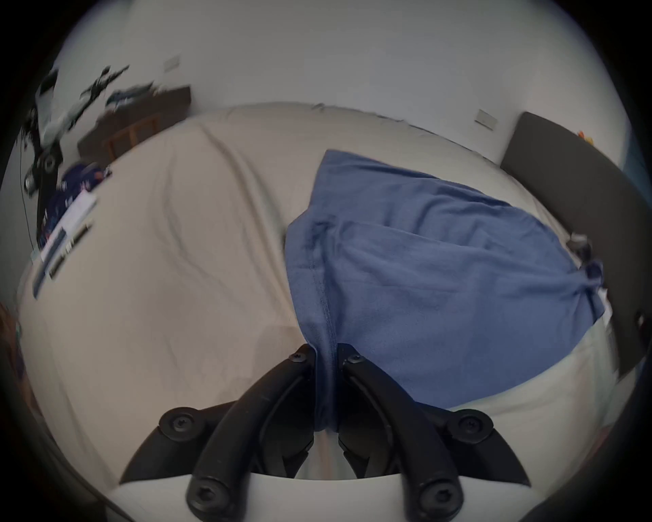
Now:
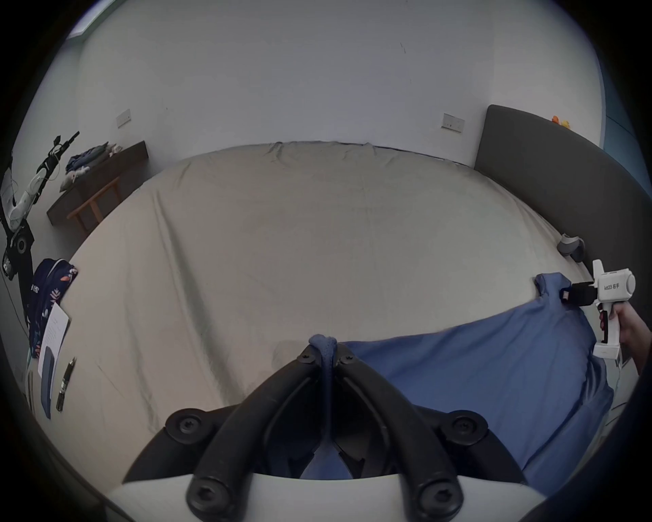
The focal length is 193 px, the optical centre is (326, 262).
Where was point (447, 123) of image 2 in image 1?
[480, 118]
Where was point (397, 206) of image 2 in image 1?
[423, 157]
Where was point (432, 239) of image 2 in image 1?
[451, 180]
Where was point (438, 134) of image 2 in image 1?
[470, 126]
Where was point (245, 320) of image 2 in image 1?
[291, 177]
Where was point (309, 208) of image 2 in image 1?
[349, 140]
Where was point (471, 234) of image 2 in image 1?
[486, 192]
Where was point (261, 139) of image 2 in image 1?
[304, 99]
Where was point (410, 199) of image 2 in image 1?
[435, 157]
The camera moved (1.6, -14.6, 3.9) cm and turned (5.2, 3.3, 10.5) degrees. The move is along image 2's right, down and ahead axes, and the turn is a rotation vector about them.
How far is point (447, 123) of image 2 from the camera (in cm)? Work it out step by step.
In image 1: (480, 118)
Lens distortion: too large to triangulate
Estimated depth ≈ 82.3 cm
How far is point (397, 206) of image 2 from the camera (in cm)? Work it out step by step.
In image 1: (423, 157)
Lens distortion: too large to triangulate
Estimated depth ≈ 41.4 cm
